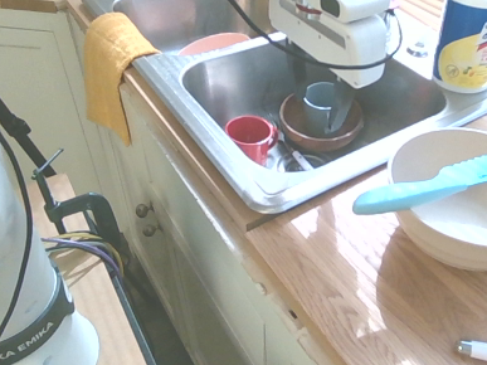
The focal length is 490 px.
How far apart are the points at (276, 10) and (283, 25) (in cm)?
2.4
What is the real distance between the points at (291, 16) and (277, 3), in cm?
3.5
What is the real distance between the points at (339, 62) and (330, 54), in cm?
1.8
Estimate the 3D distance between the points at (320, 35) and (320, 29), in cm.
0.7
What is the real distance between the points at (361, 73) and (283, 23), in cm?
16.0
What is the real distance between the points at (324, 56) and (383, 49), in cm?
7.9
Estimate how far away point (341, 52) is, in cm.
55.7
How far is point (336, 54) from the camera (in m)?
0.567
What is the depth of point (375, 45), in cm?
53.3
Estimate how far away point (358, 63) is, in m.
0.532
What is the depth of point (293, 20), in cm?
62.7
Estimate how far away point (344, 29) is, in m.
0.524
